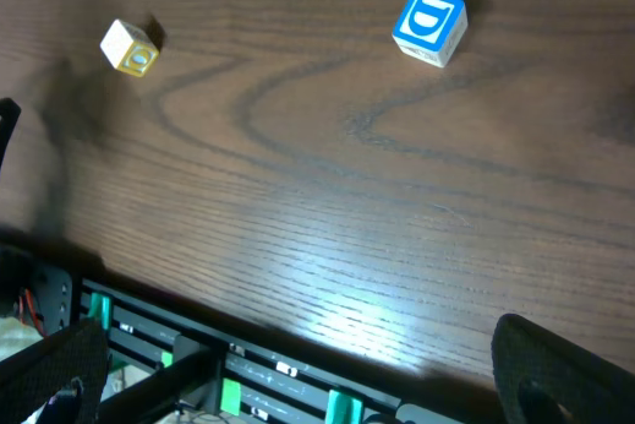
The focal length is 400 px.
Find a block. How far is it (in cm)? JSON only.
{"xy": [127, 45], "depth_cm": 32.1}
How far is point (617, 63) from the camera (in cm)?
20.1
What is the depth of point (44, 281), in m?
0.379
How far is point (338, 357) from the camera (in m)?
0.275
